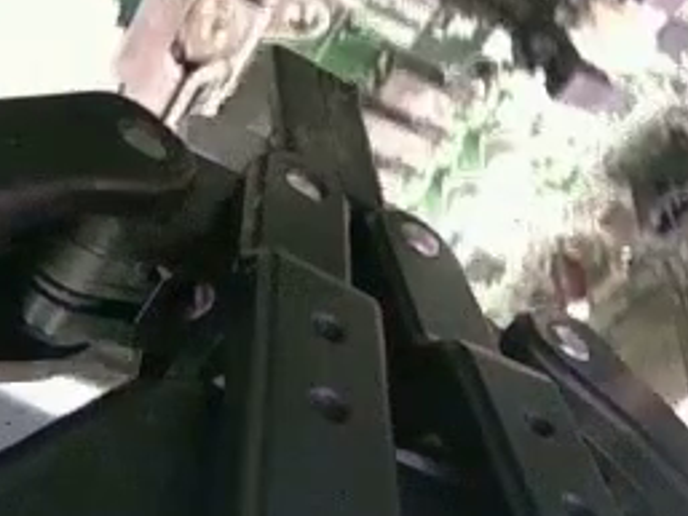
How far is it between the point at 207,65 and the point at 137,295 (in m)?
0.08

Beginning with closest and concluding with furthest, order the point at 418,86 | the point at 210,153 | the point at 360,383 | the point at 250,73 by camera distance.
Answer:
the point at 360,383, the point at 210,153, the point at 250,73, the point at 418,86

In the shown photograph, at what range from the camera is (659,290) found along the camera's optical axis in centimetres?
22.3

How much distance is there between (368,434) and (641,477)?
38 millimetres

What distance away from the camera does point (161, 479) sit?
0.08 m

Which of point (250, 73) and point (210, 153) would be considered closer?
point (210, 153)

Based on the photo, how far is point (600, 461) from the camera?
111mm

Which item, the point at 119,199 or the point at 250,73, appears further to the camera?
the point at 250,73

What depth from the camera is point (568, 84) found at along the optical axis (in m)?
0.16

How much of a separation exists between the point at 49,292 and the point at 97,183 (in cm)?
1.3

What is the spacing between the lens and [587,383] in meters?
0.12

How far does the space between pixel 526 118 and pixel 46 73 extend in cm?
8.6

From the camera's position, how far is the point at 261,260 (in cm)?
9.7

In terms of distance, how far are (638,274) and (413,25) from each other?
0.07 meters

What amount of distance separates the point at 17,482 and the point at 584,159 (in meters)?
0.15

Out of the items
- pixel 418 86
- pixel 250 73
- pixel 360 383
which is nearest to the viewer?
pixel 360 383

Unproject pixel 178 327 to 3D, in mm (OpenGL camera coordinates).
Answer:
(-17, -7, -109)

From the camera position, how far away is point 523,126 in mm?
195

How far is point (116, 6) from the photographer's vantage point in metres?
0.17

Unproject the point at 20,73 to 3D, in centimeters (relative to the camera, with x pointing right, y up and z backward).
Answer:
(-5.7, 3.3, -18.0)

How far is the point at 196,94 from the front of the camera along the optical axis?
0.18 m

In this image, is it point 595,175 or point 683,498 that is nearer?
point 683,498

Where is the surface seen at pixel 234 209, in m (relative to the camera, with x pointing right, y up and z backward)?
(-0.012, 0.006, -0.119)
